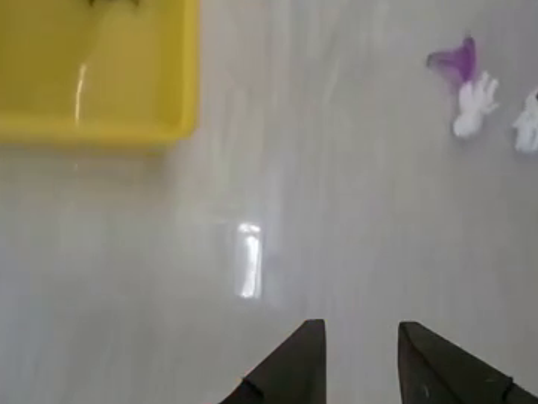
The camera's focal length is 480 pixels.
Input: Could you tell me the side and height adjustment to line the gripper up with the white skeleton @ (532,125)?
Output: 4 in right, 1 in up.
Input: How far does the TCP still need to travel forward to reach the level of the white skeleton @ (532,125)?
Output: 7 in.
